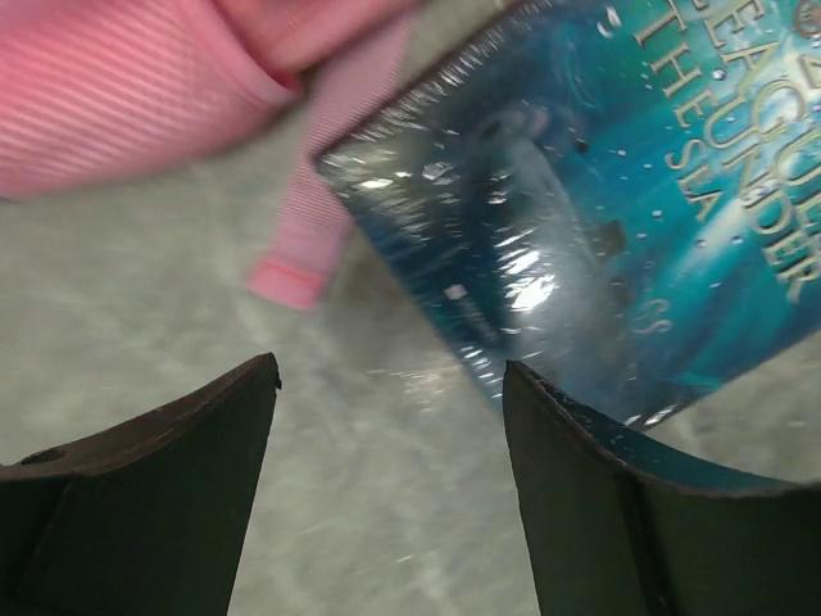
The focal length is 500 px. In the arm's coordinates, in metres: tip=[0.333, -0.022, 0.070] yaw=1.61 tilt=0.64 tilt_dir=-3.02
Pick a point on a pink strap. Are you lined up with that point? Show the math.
Pink strap: pixel (357, 80)
Spot straight below the gripper: (404, 320)
Offset right in the image ≈ -0.017 m
Offset up in the image ≈ 0.090 m
Image right, in the arm's axes = (cos(yaw), sin(yaw)) = (cos(1.61), sin(1.61)) = (-0.039, 0.999)
Image up, in the arm's axes = (-sin(yaw), cos(yaw)) = (-0.999, -0.039)
Move = offset right · image right + offset up · image up = -0.017 · (-0.039, 0.999) + 0.090 · (-0.999, -0.039) = (-0.089, -0.020) m
Target = tip + move = (0.333, -0.022) + (-0.089, -0.020) = (0.244, -0.042) m
Distance to move = √((-0.089)² + (-0.020)²) = 0.091 m
Lined up (within 0.02 m)? 0.091 ≥ 0.02, so no
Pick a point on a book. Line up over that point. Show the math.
Book: pixel (588, 193)
Spot straight below the gripper: (404, 320)
Offset right in the image ≈ 0.062 m
Offset up in the image ≈ 0.052 m
Image right, in the arm's axes = (cos(yaw), sin(yaw)) = (cos(1.61), sin(1.61)) = (-0.039, 0.999)
Image up, in the arm's axes = (-sin(yaw), cos(yaw)) = (-0.999, -0.039)
Move = offset right · image right + offset up · image up = 0.062 · (-0.039, 0.999) + 0.052 · (-0.999, -0.039) = (-0.054, 0.060) m
Target = tip + move = (0.333, -0.022) + (-0.054, 0.060) = (0.279, 0.038) m
Distance to move = √((-0.054)² + 0.060²) = 0.081 m
Lined up to begin with (within 0.02 m)? 0.081 ≥ 0.02, so no
